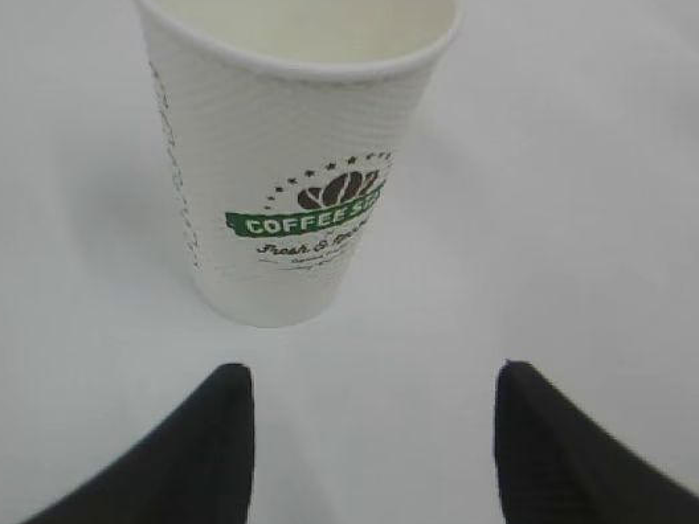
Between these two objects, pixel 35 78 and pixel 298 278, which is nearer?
pixel 298 278

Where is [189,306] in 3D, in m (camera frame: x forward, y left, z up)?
(0.239, 0.058, -0.016)

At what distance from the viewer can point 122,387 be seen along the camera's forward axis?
21.4 cm

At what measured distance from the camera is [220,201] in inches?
7.28

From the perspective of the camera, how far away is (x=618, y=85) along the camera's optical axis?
1.327 ft

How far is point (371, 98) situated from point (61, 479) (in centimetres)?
13.9

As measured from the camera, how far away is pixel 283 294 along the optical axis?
8.70 inches

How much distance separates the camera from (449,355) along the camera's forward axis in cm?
24.3

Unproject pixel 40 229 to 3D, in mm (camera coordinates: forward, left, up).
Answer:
(252, 117, 12)

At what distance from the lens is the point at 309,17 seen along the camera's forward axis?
0.216m

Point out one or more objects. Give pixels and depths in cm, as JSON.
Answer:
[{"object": "paper cup", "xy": [290, 130], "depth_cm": 15.6}, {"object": "white table", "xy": [628, 209], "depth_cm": 32.1}]

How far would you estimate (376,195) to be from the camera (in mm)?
205

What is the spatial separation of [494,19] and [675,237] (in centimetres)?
20.5

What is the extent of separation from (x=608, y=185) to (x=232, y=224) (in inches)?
8.65

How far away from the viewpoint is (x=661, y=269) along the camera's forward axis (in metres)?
0.295

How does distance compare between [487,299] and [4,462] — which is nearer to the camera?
[4,462]

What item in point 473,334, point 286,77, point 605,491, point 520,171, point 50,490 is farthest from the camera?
point 520,171

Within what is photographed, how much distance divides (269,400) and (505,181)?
0.167 metres
